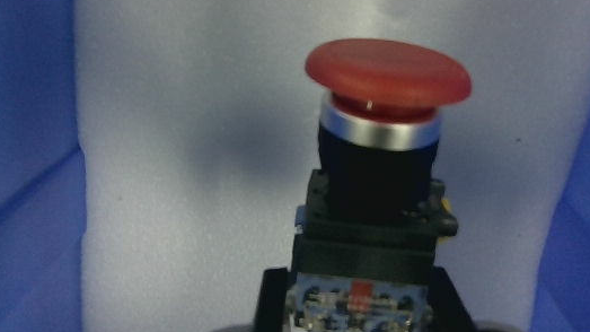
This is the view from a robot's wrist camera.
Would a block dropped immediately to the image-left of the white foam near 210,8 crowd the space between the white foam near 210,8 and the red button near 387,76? no
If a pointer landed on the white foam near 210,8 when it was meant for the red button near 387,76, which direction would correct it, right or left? right
